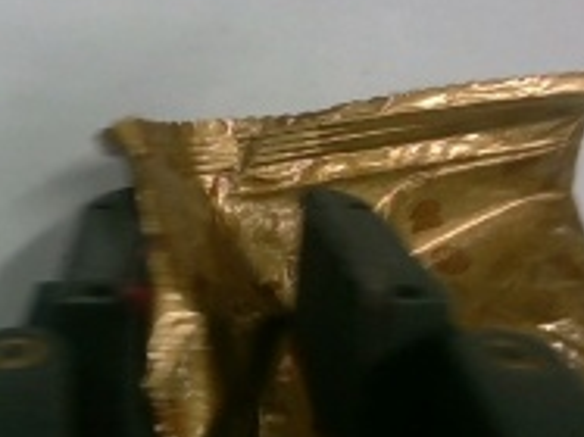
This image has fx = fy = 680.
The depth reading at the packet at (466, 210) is 9.9 centimetres.
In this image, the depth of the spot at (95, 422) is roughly 7.2 centimetres.
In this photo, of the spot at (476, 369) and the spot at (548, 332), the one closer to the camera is the spot at (476, 369).
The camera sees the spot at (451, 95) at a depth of 9.6 centimetres.
